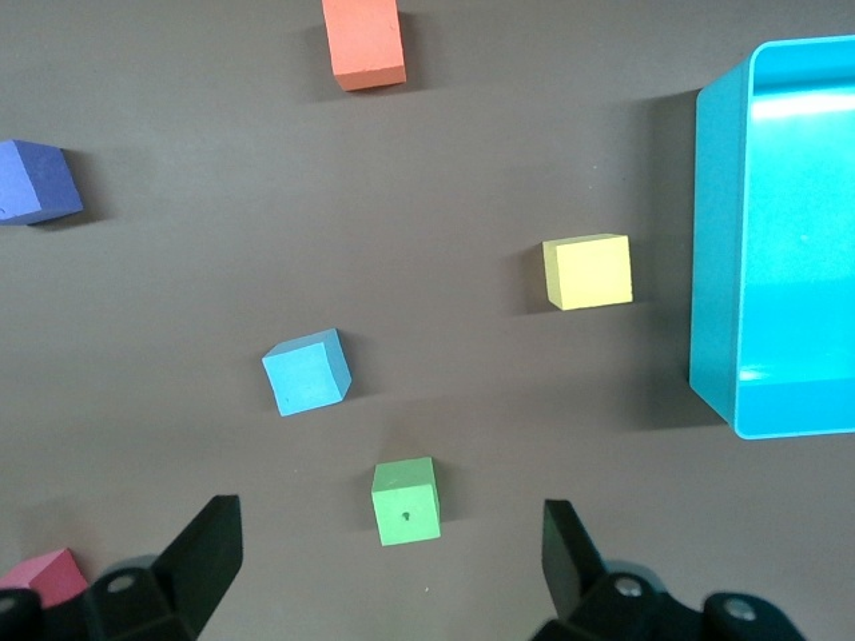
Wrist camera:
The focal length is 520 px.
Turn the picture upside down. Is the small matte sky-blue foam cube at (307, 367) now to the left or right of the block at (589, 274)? Right.
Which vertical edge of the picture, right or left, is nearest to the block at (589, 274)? Right.
